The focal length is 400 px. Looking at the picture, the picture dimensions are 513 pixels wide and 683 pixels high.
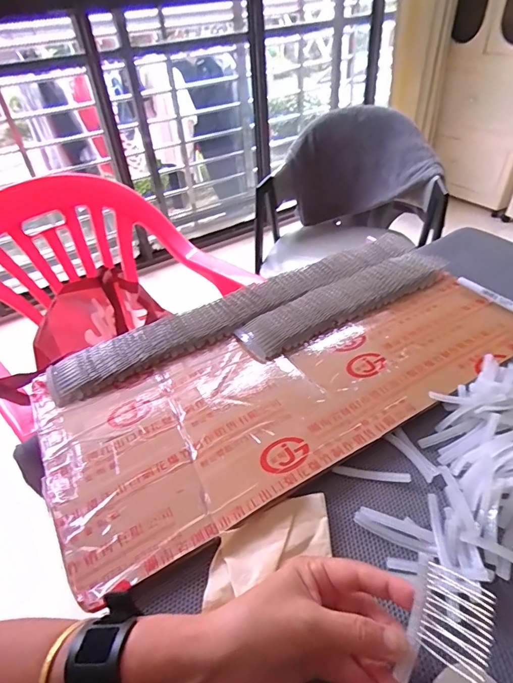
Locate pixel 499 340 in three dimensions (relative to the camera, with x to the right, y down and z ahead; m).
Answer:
(0.273, -0.001, 0.453)

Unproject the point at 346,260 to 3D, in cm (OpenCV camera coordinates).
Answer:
(13.3, -12.0, 59.8)

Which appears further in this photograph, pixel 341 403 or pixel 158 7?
pixel 158 7

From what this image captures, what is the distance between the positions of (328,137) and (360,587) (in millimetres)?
1385

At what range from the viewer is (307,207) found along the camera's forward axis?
4.766 feet

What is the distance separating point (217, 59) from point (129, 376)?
2044mm

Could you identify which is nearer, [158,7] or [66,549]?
[66,549]

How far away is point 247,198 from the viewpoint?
2.378 metres

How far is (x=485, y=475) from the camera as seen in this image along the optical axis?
33.4cm

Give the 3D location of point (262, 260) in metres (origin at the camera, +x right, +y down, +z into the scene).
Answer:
(0.018, -0.255, 1.261)

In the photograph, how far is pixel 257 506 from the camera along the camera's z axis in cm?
33.0

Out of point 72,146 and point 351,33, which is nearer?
point 72,146

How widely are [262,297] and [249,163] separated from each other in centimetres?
199.9

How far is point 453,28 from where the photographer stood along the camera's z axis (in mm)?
2022

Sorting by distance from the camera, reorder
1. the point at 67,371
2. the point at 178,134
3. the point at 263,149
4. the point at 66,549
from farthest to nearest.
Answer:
the point at 263,149 > the point at 178,134 > the point at 67,371 > the point at 66,549

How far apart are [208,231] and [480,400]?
7.090 ft

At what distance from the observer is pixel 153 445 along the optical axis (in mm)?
393

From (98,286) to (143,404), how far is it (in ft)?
1.646

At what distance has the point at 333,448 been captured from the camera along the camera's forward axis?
1.204ft

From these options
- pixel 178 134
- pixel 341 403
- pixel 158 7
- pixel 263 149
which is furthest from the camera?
pixel 263 149

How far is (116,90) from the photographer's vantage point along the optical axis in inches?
75.23

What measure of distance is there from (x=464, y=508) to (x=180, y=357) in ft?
1.072

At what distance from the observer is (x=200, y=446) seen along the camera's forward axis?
0.386m
